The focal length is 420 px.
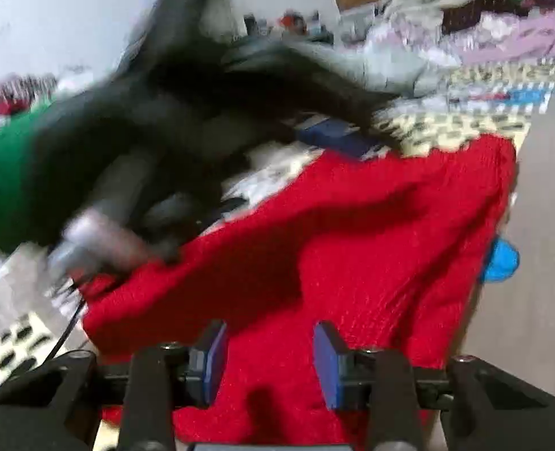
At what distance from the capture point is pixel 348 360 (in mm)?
96

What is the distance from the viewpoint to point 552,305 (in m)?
0.185

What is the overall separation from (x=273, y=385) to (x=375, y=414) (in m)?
0.113

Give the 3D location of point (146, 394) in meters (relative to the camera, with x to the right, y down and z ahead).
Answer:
(-0.024, 0.032, 0.073)

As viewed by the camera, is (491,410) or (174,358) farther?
(174,358)

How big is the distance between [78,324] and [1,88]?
4.645ft

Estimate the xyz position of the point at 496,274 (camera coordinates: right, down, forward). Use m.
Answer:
(0.128, 0.028, 0.223)

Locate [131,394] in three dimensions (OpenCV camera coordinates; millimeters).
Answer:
(-27, 32, 72)

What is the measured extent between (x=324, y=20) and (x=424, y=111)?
4.903 feet

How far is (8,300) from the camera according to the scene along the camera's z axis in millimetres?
374

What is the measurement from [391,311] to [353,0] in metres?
1.956

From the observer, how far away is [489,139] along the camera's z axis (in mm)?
336

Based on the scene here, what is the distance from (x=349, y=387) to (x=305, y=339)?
0.348ft

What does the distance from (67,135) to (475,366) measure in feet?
0.568

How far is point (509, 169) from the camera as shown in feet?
1.006

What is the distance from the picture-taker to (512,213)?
0.922ft

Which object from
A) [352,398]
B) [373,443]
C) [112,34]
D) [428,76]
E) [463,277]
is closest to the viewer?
[373,443]

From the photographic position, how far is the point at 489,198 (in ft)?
0.846

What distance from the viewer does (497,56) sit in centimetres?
104.4

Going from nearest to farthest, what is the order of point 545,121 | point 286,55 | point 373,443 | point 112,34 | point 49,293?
1. point 373,443
2. point 286,55
3. point 49,293
4. point 545,121
5. point 112,34

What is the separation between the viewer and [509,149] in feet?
1.067

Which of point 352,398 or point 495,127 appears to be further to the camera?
point 495,127

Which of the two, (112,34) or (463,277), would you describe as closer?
(463,277)
